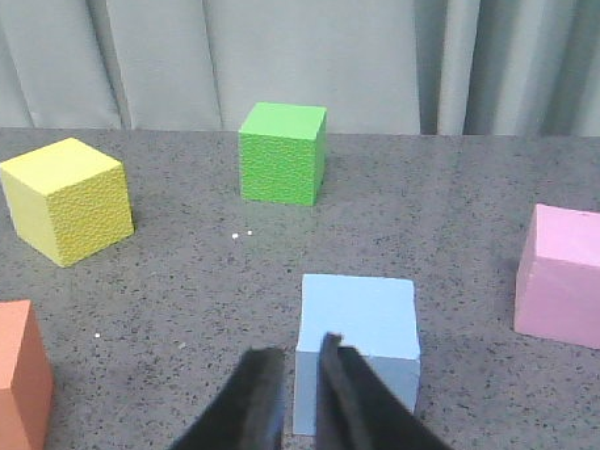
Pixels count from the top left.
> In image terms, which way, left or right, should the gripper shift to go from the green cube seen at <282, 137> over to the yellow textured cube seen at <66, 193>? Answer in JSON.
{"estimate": "left"}
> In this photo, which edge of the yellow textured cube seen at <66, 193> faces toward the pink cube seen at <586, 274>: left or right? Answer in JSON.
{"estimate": "right"}
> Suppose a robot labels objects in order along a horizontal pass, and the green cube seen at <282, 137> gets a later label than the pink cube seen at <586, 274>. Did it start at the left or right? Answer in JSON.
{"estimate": "right"}
